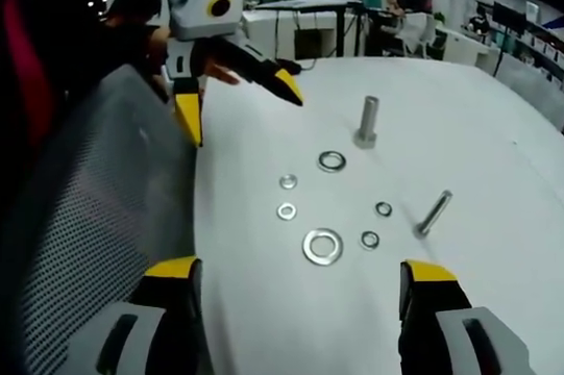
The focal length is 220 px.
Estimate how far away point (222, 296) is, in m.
0.157
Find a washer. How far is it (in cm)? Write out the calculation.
Position in the image: (321, 232)
Opposite edges: (302, 247), (342, 247)
Span in the image = 342 - 302 = 40 px
Actual span ~ 3.6 cm
Depth = focal length * actual span / span in the image = 220 * 3.6 / 40 = 19.8 cm
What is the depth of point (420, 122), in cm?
33.1
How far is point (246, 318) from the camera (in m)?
0.144
